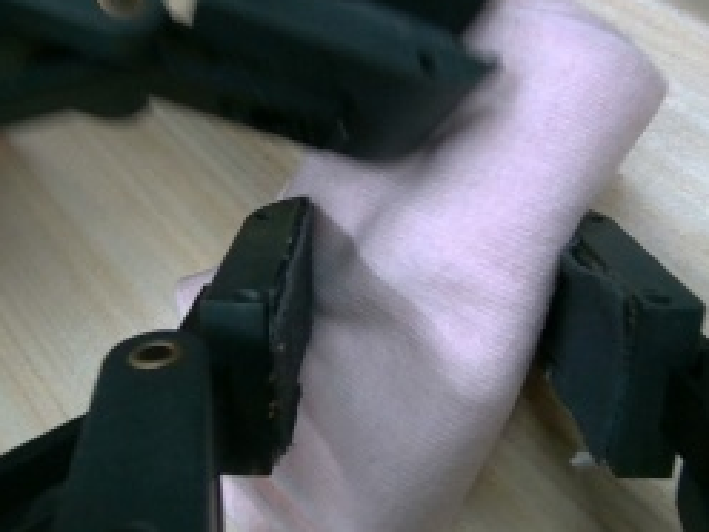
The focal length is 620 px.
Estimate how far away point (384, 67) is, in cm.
7.8
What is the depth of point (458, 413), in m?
0.074
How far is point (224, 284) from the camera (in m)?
0.070
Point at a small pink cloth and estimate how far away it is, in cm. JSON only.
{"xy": [444, 221], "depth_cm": 7.7}
